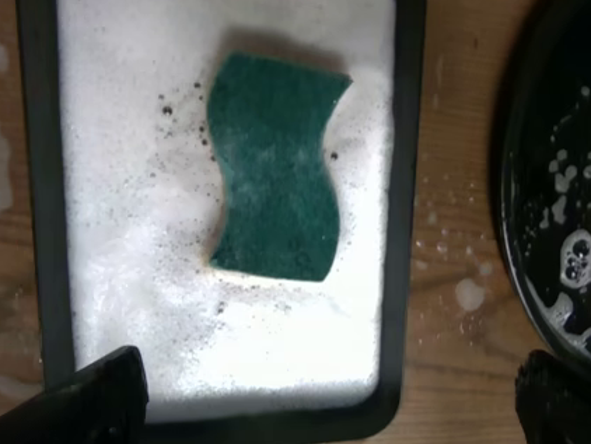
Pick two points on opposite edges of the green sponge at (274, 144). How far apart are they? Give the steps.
Real span ≈ 11.1 cm
Edge pixels: (265, 275), (281, 61)
Apparent span = √((281 - 265)² + (275 - 61)²) = 215 px
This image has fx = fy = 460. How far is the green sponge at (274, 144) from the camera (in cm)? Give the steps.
Depth = focal length · real span / apparent span = 460 · 11.1 / 215 = 23.7 cm
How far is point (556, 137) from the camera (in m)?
0.294
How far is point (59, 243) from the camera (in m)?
0.232
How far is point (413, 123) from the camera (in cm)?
26.4
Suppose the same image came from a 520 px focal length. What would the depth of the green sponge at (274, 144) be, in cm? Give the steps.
Depth = focal length · real span / apparent span = 520 · 11.1 / 215 = 26.8 cm
